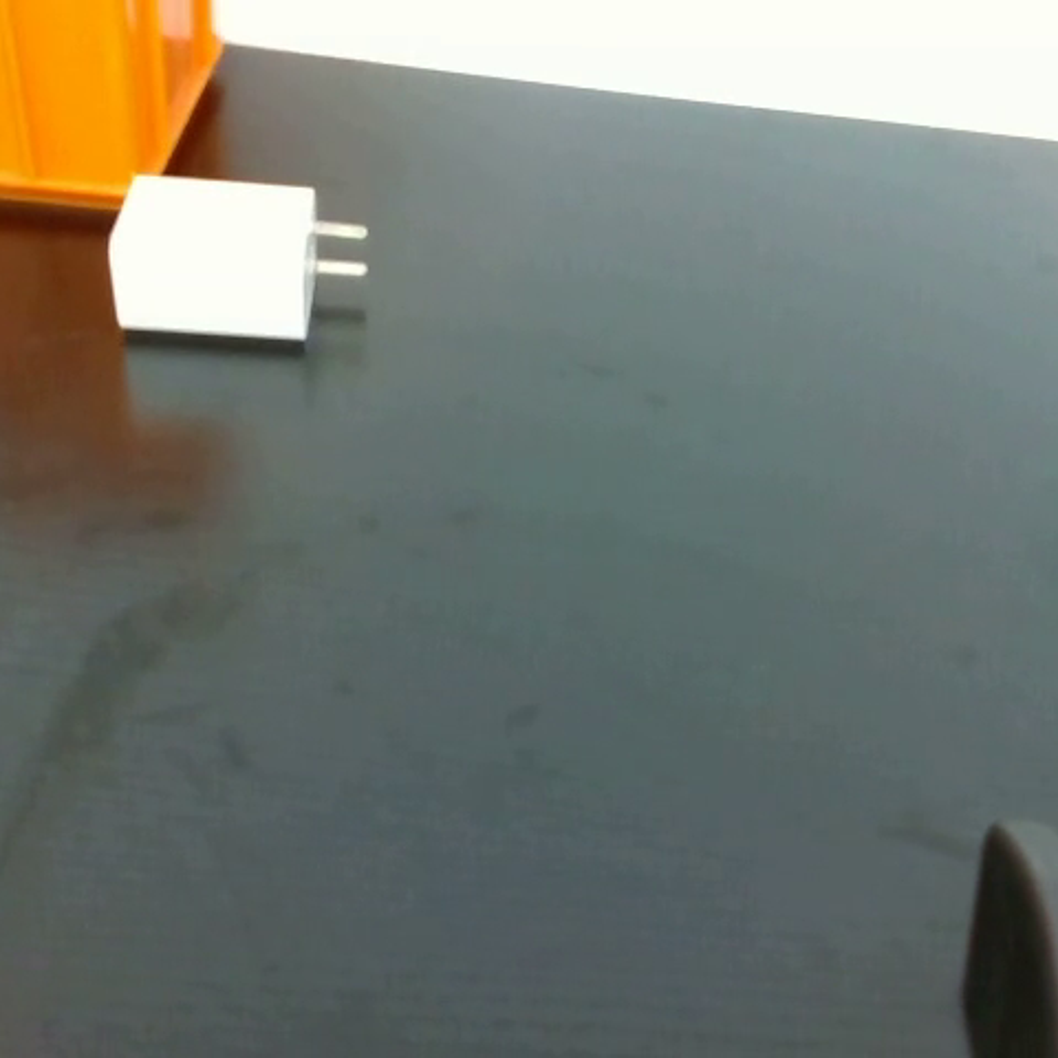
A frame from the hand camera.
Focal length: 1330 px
**Question:** Find the true width of the charger. Measure in inches. No need to be exact.
**Answer:** Close to 2 in.

**Question:** What would a ruler say the charger is, lengthwise? Measure in inches. No need to be exact.
**Answer:** around 3 in

**Question:** How far back from the lens is the charger? Measure in inches. No need to be exact.
**Answer:** I'd say 15 in.

